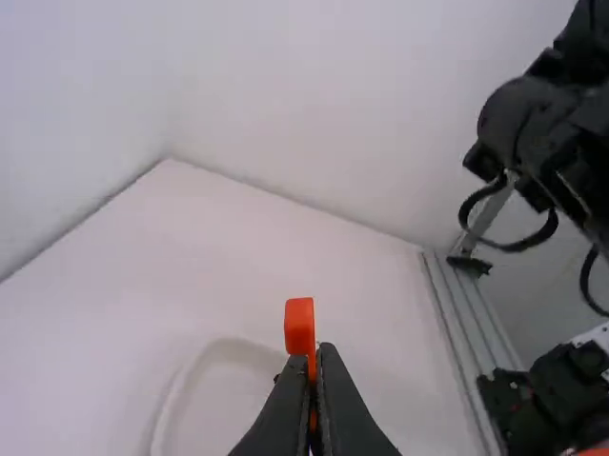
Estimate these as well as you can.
[request] Which one is farther, camera-wise: point (411,273) or point (595,39)?
[reply] The farther one is point (411,273).
[request] What's the distance to point (240,360) from the camera position? No need to be exact.
[reply] Looks like 48 centimetres.
[request] So how far away from us is point (284,74) in this picture? No need to be exact.
[reply] Point (284,74) sits about 81 centimetres away.
[request] distance camera point (456,346)
No need to be exact.
[reply] 64 centimetres or so.
[request] Could you estimate how far point (388,127) is from the camera? No need to be exact.
[reply] Estimated at 84 centimetres.
[request] Would you say point (155,332) sits under 90 centimetres away from the camera? Return a boolean.
[reply] True
